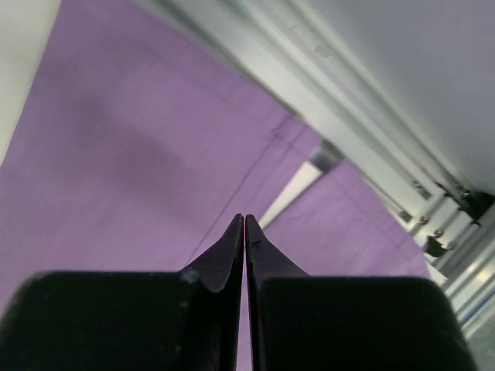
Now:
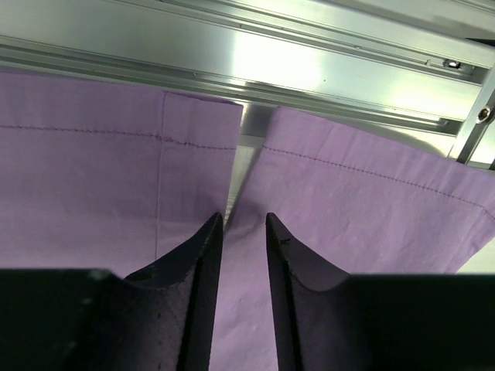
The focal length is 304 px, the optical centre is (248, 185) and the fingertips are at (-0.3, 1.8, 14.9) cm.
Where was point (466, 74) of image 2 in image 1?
[421, 193]
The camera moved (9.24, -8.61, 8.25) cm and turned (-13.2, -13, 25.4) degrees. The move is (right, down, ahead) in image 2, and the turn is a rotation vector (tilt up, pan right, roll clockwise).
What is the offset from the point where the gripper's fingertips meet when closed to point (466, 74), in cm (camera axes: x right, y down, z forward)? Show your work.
In image 1: (421, 193)
Lens distortion: small
With the camera's turn undone = (421, 193) rotated by (13.2, 13, -25.4) degrees = (505, 7)
Disparity in y = 7 - 74 = -67 px
Pixels from centre = 7 - 185 = -178 px
Depth = (focal length * move down - pixels from centre * move ahead) / disparity = (304 * (-8.61) - (-178) * 8.25) / (-67) = (-2617.44 - (-1468.5)) / (-67) = -1148.94 / (-67) = 17.1 cm
Right of the camera: about 12.4 cm
Down from the camera: about -6.4 cm
Offset = (right, down, depth) - fingertips = (12.4, -6.4, 17.1) - (-0.3, 1.8, 14.9) = (12.7, -8.2, 2.2) cm
Between the fingers? no
